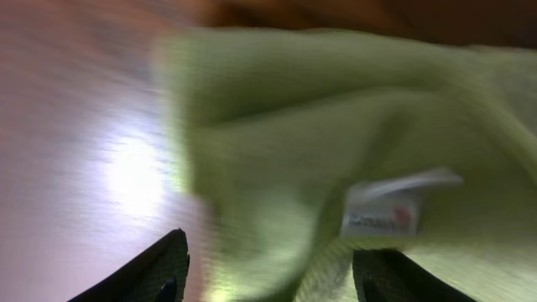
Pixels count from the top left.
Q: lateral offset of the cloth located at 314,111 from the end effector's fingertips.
0.7 inches to the right

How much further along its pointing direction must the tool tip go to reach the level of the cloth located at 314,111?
1.0 inches

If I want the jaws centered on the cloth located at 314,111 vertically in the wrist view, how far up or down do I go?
1.7 inches up

